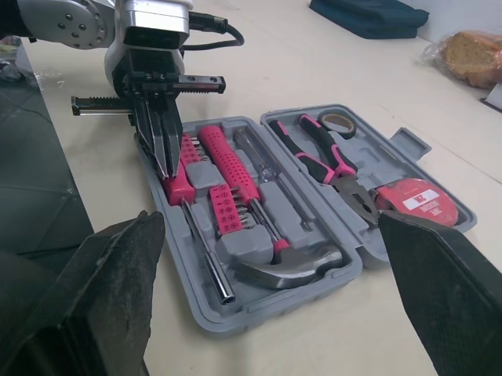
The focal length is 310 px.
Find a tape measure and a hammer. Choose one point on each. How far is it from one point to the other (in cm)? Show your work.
Tape measure: pixel (416, 197), depth ~ 27.1 cm
Hammer: pixel (299, 268), depth ~ 20.7 cm
Gap across the image ~ 12.0 cm
Depth gap = 27.1 - 20.7 = 6.4 cm
Total distance = sqrt(gap across the image**2 + depth gap**2) = sqrt(12.0**2 + 6.4**2) = 13.6 cm
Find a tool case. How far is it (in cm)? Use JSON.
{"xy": [307, 211], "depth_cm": 24.8}
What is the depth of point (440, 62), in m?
0.650
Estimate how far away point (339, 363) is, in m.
0.187
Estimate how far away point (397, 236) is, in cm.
8.8
